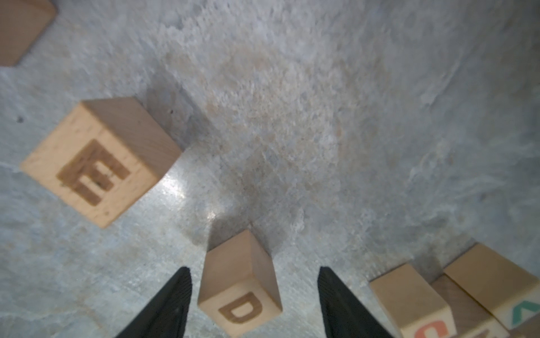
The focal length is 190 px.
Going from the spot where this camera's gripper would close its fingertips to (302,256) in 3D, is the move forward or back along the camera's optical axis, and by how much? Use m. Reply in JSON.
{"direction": "forward", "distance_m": 0.025}

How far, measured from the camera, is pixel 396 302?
0.12m

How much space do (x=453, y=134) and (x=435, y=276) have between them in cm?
10.3

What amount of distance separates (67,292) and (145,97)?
0.12m

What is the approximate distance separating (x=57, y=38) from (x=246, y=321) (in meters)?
0.14

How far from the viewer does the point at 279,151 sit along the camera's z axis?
9.4 cm

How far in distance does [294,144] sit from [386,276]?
11.4 cm

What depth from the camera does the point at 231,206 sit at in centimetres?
10.3

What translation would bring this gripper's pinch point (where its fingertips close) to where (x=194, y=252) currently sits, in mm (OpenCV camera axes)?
(-38, -5, 16)

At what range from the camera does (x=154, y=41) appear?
7.4cm

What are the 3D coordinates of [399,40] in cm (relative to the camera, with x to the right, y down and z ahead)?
(6.1, -5.2, 8.2)

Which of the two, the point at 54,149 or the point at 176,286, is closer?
the point at 54,149

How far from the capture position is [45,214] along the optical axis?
0.09m

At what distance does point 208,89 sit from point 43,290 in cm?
14.6

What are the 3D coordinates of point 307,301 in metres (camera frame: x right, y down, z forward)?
(0.035, 0.089, 0.136)

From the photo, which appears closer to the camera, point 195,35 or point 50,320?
point 195,35

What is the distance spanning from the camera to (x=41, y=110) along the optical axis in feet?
0.26

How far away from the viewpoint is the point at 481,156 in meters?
0.11

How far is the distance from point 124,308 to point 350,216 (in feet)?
0.50

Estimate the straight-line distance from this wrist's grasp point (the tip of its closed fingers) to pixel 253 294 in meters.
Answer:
0.01

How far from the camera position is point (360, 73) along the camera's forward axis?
0.279 ft

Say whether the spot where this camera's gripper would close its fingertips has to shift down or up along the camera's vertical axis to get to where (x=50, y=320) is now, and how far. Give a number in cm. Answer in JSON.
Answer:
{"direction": "down", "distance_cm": 3.9}

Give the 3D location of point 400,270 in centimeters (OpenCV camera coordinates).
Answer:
(9.8, 6.5, 12.9)

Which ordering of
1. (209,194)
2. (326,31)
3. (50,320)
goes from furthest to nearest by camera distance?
(50,320) → (209,194) → (326,31)

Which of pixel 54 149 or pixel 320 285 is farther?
pixel 320 285

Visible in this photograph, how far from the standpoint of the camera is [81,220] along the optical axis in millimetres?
97

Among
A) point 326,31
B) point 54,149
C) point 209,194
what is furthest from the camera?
point 209,194
